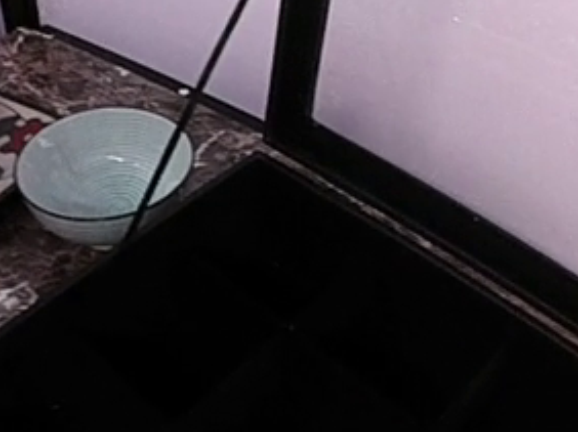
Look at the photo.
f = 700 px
How far is the spot at pixel (42, 5) from where the picture was taken? [centimetres]
69.7 cm
distance from the spot at pixel (421, 46) to the spot at pixel (29, 318)? [centimetres]
30.4 cm
How far is the spot at pixel (421, 46) from where the picture was taken? [centimetres]
45.9 cm
From where this photo was taken, how far away is the spot at pixel (554, 13)? [centimetres]
38.7 cm
What's the depth of the spot at pixel (529, 80) in this frame? [centimetres]
42.1 cm
